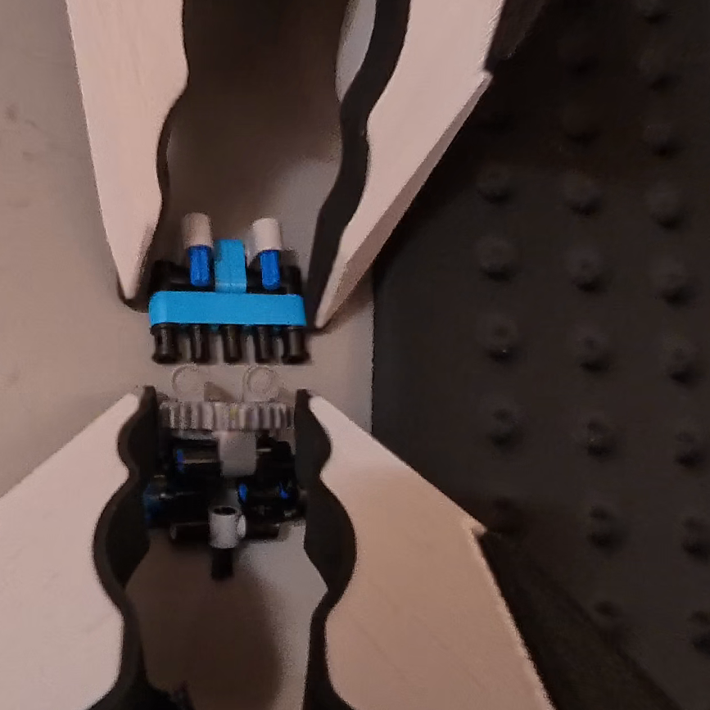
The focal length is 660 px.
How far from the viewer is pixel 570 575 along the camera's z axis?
154 millimetres

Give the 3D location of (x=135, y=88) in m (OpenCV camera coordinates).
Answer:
(-0.043, -0.048, 0.128)

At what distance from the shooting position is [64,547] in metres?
0.081

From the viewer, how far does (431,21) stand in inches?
5.48

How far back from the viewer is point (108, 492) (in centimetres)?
9.3

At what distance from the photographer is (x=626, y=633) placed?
15.4cm

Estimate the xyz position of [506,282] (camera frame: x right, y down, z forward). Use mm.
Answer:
(35, -15, 178)

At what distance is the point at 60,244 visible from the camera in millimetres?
155

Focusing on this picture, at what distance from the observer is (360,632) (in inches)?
2.96

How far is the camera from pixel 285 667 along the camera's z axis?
0.468 feet

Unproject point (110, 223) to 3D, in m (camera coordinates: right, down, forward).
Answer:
(-0.054, -0.027, 0.142)

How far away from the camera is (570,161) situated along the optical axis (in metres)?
0.197
